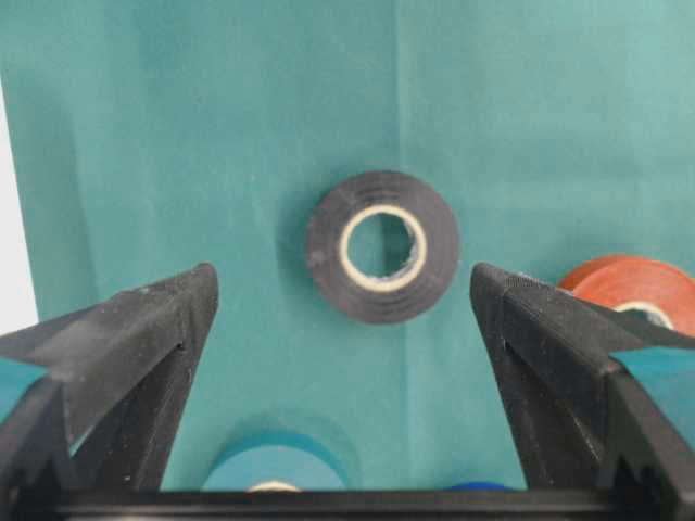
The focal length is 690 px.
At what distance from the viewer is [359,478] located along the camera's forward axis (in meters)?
0.33

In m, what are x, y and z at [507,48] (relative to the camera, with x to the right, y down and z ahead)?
(0.076, -0.092, 0.308)

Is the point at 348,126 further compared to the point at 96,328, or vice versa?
the point at 348,126

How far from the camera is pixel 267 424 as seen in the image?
32.3 cm

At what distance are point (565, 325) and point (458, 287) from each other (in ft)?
0.67

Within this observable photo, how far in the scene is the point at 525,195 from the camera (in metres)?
0.32

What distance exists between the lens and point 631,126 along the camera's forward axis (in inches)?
12.34

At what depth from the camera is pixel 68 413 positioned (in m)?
0.09

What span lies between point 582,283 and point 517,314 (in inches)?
7.26

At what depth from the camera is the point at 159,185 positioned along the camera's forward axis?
31.0cm

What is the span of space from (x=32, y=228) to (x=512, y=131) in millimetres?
221

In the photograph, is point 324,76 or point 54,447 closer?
point 54,447

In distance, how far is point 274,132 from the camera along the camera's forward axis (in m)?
0.31

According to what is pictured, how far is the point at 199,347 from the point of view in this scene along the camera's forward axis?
0.15 metres

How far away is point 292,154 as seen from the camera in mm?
310

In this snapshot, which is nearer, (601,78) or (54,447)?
(54,447)

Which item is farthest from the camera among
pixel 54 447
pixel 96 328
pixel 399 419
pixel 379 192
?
pixel 399 419

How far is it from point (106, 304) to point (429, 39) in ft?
0.73

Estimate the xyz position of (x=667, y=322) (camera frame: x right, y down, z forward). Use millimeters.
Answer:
(146, 30, 305)

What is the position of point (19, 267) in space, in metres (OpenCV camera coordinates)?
(-0.125, 0.005, 0.271)

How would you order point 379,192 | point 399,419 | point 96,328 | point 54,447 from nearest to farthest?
point 54,447 → point 96,328 → point 379,192 → point 399,419

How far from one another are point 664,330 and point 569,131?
217 millimetres

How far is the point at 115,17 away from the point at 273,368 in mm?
171
